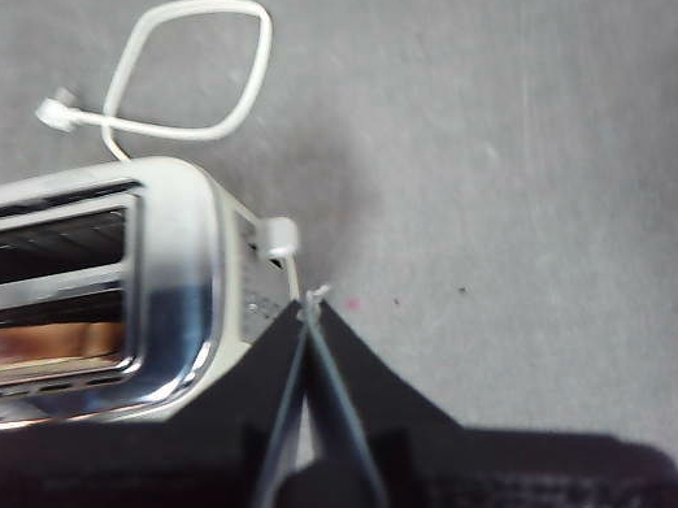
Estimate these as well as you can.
finger alignment to the bread @ (16, 351): Left: 6.9 inches, down: 5.3 inches
